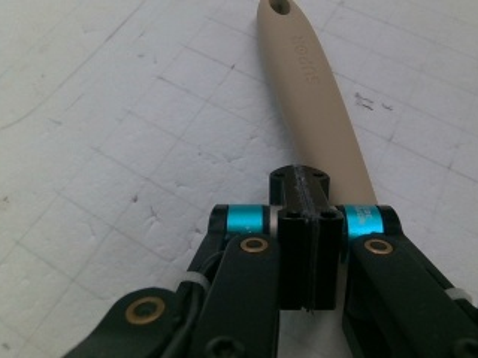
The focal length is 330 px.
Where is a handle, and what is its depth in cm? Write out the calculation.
Position in the image: (292, 52)
Edges: (283, 115), (340, 93)
Size in the image = √((340 - 283)² + (115 - 93)²) = 61 px
Real size ≈ 2.0 cm
Depth = focal length · real size / size in the image = 330 · 2.0 / 61 = 10.8 cm
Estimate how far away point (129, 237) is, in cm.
10.7
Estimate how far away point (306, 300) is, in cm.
7.5
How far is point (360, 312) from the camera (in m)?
0.066
